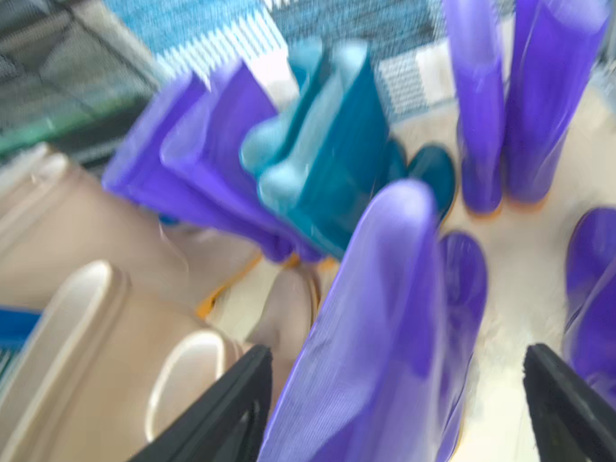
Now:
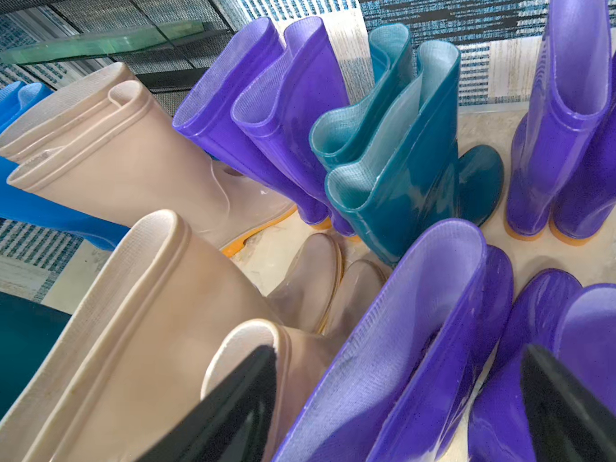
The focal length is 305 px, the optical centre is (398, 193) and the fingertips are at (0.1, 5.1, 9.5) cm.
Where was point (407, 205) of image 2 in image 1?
[350, 198]
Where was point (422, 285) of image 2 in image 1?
[381, 258]
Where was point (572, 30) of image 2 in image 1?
[467, 11]
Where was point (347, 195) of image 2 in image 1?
[281, 197]
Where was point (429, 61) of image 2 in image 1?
[342, 57]
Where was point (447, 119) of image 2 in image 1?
[373, 109]
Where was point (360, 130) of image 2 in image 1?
[287, 134]
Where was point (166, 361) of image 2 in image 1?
[117, 420]
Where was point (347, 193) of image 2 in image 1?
[281, 195]
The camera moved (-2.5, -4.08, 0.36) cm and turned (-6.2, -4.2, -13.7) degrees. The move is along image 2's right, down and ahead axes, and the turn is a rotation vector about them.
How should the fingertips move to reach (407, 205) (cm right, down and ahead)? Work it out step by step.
Match in image 1: (350, 198)
Lens distortion: small
Corrected for the turn = (350, 198) rotated by (6.2, 4.2, 13.7) degrees = (376, 156)
Shift in y = 156 − 205 = -49 px
Pixels from centre = 156 − 193 = -37 px
Depth = (focal length × move down − pixels from centre × move ahead) / shift = (305 × (-4.08) − (-37) × 0.36) / (-49) = (-1244.4 − (-13.32)) / (-49) = -1231.08 / (-49) = 25.1 cm
Right of the camera = (x − centre x) × depth / focal length = (407 − 398) × 25.1 / 305 = 0.7 cm
Down from the camera = (y − centre y) × depth / focal length = (205 − 193) × 25.1 / 305 = 1.0 cm
From the fingertips = (right, down, depth) − fingertips = (0.7, 1.0, 25.1) − (0.1, 5.1, 9.5) = (0.6, -4.1, 15.6) cm
Would the fingertips close on that exact spot? no
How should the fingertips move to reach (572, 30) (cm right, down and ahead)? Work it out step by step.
Match in image 1: (467, 11)
Lens distortion: small, but non-square pixels can throw off triangulation
Depth ≈ 24.7 cm
Right of the camera ≈ 14.1 cm
Down from the camera ≈ -12.3 cm
From the fingertips = (right, down, depth) − fingertips = (14.1, -12.3, 24.7) − (0.1, 5.1, 9.5) = (14.0, -17.4, 15.2) cm
Would the fingertips close on that exact spot? no
